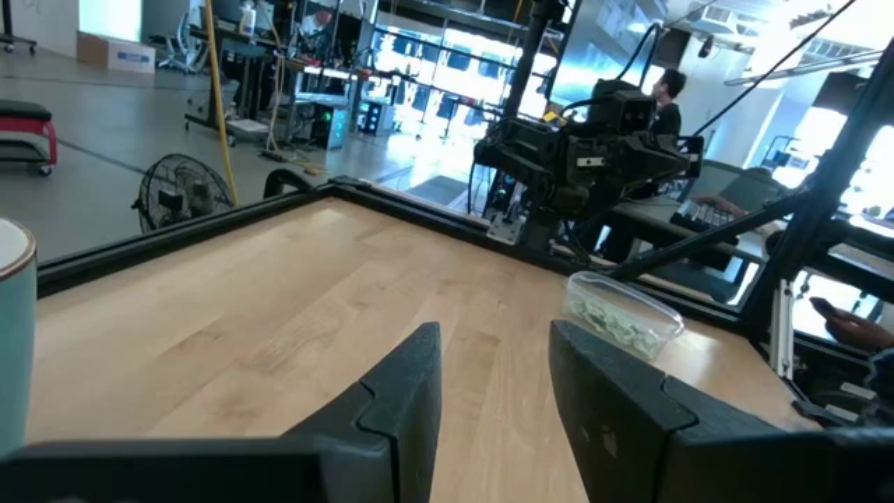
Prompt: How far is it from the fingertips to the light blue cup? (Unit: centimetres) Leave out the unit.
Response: 23.2

